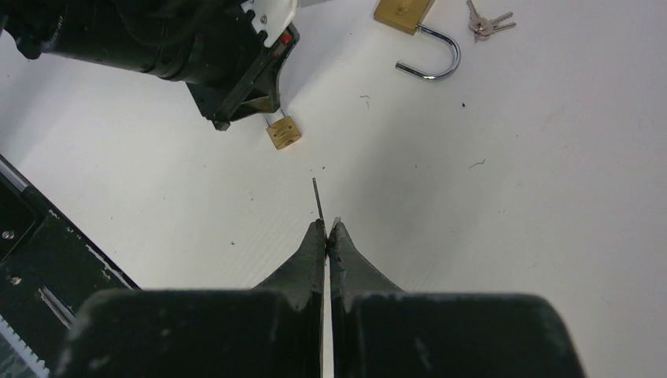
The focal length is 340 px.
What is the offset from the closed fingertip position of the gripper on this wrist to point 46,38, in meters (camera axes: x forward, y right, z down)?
(0.016, -0.138, -0.091)

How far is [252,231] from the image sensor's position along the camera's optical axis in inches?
13.96

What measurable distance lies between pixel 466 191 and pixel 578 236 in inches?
4.15

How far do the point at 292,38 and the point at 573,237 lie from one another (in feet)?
0.985

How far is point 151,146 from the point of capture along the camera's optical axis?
0.396 meters

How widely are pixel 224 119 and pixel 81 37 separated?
0.363 ft

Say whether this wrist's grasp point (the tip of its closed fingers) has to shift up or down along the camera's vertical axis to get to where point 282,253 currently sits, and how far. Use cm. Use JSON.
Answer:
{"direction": "down", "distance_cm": 4.8}

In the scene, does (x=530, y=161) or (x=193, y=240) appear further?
(x=193, y=240)

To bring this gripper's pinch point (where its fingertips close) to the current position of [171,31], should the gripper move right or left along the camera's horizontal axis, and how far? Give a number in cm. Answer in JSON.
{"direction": "left", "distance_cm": 9.0}

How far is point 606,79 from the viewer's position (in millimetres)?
337

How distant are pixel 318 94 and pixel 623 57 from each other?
311 mm

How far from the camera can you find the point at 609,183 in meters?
0.315

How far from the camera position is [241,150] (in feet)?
1.237

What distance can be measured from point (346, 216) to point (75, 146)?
34.5cm

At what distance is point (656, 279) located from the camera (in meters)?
0.293

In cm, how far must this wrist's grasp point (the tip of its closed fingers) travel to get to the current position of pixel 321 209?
20.0

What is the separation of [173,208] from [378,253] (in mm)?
228

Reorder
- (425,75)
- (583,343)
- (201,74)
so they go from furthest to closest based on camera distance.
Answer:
1. (425,75)
2. (583,343)
3. (201,74)

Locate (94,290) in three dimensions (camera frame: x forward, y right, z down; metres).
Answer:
(0.364, -0.256, 0.108)

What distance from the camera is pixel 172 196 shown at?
377 millimetres

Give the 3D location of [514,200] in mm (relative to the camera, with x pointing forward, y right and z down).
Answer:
(324, 175, 10)

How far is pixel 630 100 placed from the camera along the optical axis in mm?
329

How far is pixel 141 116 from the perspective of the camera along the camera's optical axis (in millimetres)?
407

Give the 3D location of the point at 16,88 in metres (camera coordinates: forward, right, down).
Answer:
(0.445, -0.415, -0.134)

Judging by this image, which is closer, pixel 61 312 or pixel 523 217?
pixel 523 217

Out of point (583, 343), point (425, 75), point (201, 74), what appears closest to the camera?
point (201, 74)

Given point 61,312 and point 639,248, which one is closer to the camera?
point 639,248
